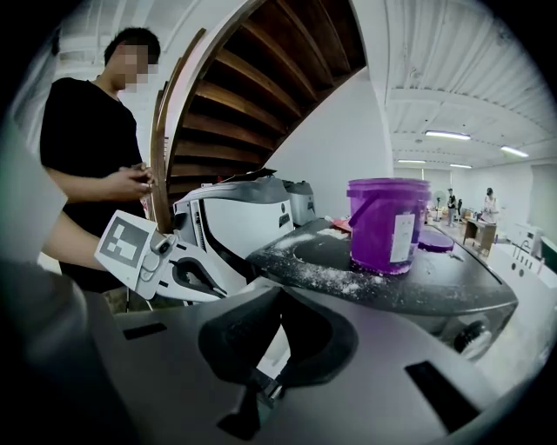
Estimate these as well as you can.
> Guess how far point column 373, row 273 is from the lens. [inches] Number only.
7.9
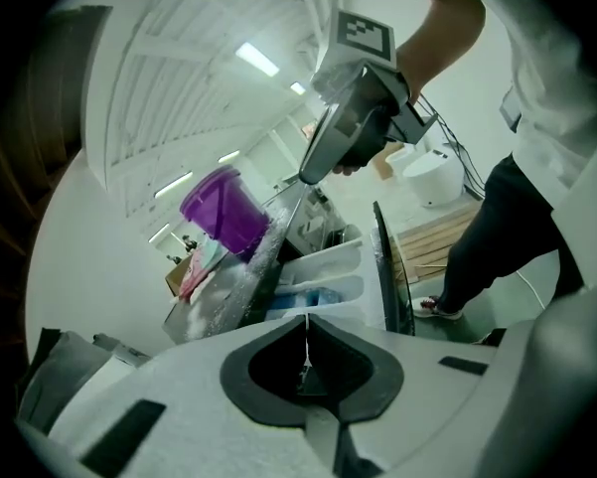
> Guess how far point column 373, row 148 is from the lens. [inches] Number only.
6.6
